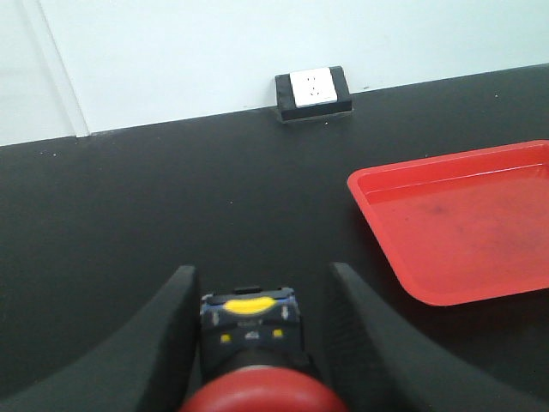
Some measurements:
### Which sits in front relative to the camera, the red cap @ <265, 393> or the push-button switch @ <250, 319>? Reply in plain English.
That's the red cap.

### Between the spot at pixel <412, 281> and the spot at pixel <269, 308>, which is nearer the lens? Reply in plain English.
The spot at pixel <269, 308> is closer to the camera.

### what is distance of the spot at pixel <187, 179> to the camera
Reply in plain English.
The depth is 725 mm.

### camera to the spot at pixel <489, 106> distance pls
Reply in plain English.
Maybe 826 mm.

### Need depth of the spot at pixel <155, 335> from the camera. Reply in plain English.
78 mm or so.

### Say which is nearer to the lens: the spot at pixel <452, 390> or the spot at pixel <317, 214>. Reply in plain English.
The spot at pixel <452, 390> is nearer the lens.

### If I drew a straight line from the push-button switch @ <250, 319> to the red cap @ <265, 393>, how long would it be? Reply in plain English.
~28 mm

